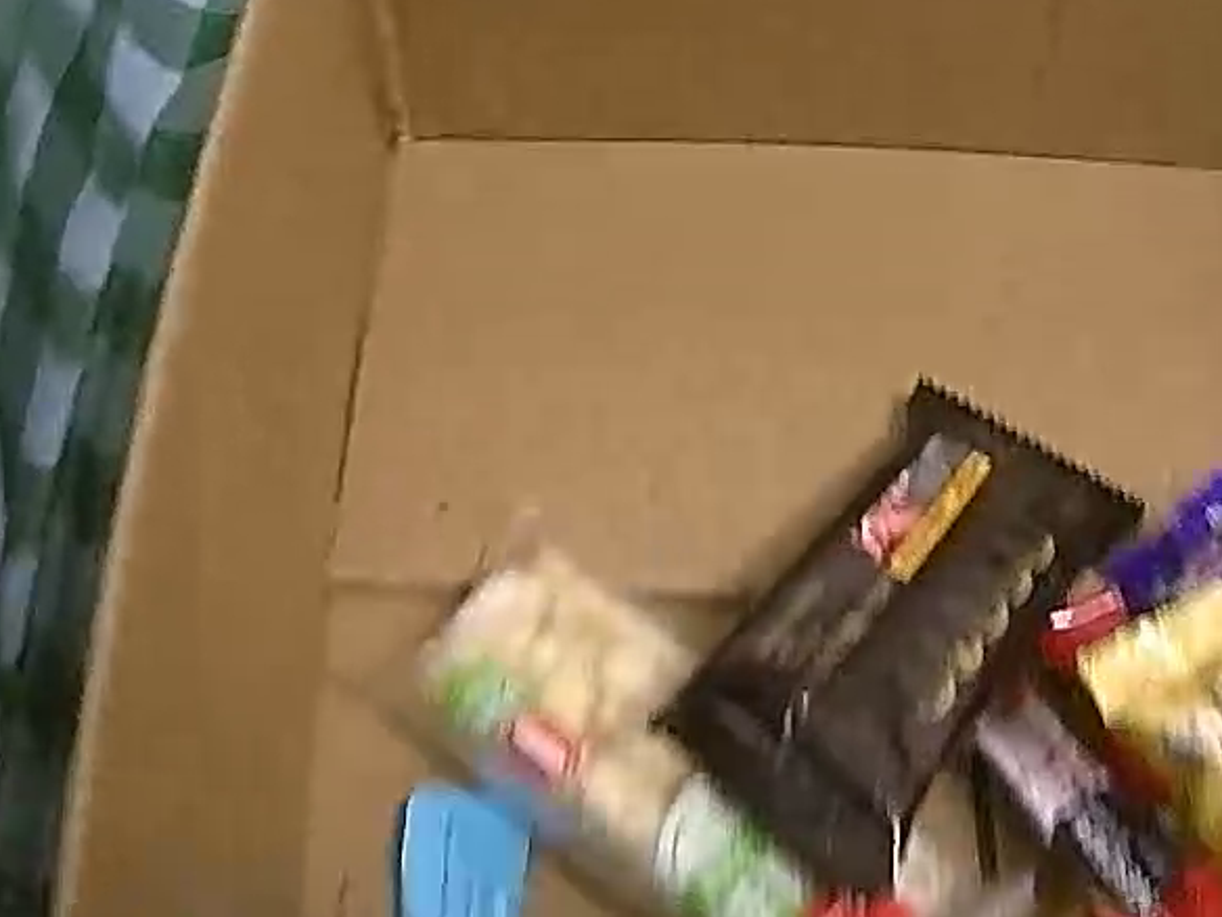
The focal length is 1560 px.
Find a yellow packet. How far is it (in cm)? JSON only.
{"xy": [1208, 735], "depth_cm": 25.1}
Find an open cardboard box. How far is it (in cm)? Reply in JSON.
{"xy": [915, 3], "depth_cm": 34.4}
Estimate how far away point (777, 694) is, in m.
0.266
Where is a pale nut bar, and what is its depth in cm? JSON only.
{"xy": [622, 756], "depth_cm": 27.5}
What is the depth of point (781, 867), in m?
0.261
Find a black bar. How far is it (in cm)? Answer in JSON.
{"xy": [894, 673], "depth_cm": 27.1}
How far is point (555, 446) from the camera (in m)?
0.340
